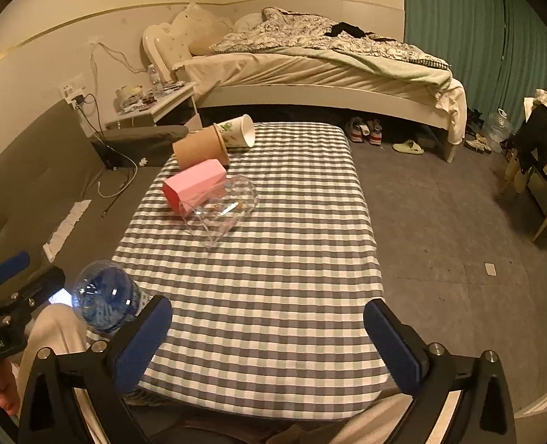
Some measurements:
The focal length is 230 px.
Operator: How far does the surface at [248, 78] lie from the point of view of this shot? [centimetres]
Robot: 123.9
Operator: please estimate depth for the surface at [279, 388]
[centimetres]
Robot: 18.9
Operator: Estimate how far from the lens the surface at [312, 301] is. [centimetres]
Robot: 25.3
